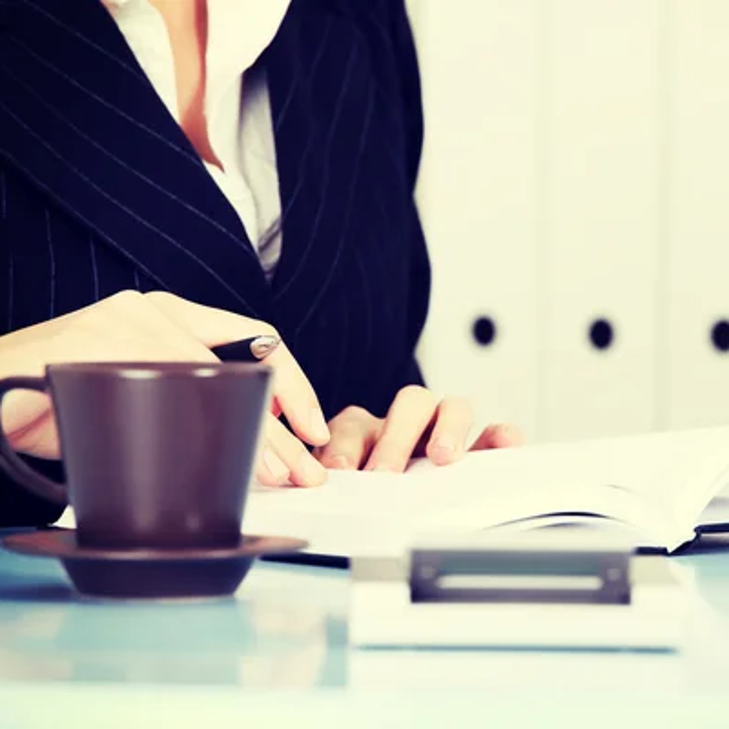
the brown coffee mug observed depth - 0.93 m
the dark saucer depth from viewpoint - 0.95 m
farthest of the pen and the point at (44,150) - the point at (44,150)
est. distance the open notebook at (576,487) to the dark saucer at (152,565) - 0.25 m
